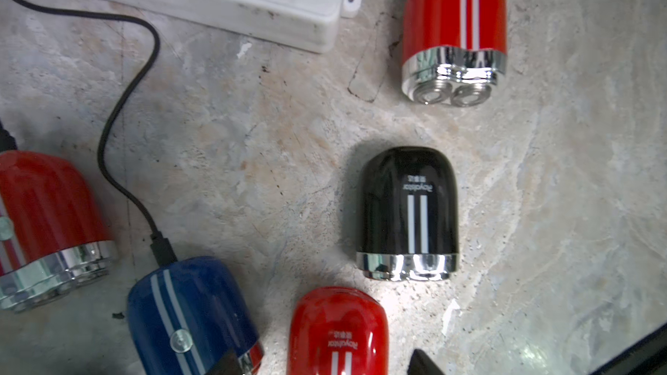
<question>Measuring each object's horizontal distance from the right edge of the image, which is farther, the red shaver seen at (x=34, y=225) or the black shaver seen at (x=408, y=213)?</question>
<answer>The red shaver</answer>
<question>Which side of the photo, top or bottom, should a crop start from so that the blue shaver seen at (x=192, y=326) disappears before the black shaver seen at (x=408, y=213)?</question>
<answer>Bottom</answer>
<question>If the red shaver seen at (x=34, y=225) is struck on the side facing away from the black shaver seen at (x=408, y=213), which way does it get knocked from the camera's view, right or left?</question>
<answer>Right</answer>
<question>If a waterline drawn on the image rose steadily from its bottom edge, which of the blue shaver seen at (x=192, y=326) or the black shaver seen at (x=408, y=213) would it reach first?</question>
<answer>The blue shaver</answer>
